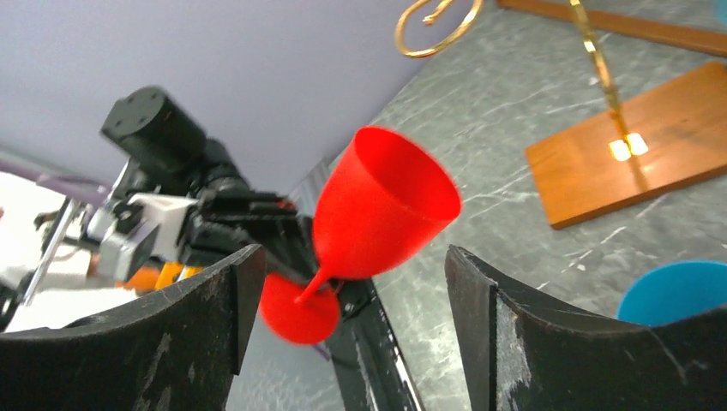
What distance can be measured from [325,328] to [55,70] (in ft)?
2.058

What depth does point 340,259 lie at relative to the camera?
241 mm

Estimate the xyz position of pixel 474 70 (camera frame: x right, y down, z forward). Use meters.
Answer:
(0.184, -0.235, 0.654)

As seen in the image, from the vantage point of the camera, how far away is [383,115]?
77.9cm

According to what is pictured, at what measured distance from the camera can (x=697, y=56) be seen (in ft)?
1.378

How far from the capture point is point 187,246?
311mm

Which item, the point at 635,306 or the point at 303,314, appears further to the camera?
the point at 303,314

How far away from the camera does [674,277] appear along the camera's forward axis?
232 mm

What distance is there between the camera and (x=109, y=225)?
0.892ft

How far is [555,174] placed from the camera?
0.454 meters

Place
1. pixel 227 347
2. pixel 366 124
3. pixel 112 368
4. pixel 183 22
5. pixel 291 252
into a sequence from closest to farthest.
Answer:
pixel 112 368, pixel 227 347, pixel 291 252, pixel 183 22, pixel 366 124

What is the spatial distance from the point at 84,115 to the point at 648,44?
2.844ft

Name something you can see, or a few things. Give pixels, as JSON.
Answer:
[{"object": "red glass", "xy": [381, 205]}]

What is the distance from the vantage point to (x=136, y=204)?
28.6 cm

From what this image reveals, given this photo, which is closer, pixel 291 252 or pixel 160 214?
pixel 160 214

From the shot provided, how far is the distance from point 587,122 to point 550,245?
15.8 centimetres

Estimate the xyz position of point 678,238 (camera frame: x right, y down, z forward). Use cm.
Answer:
(30.5, 3.4, 36.3)

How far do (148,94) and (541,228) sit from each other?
17.53 inches
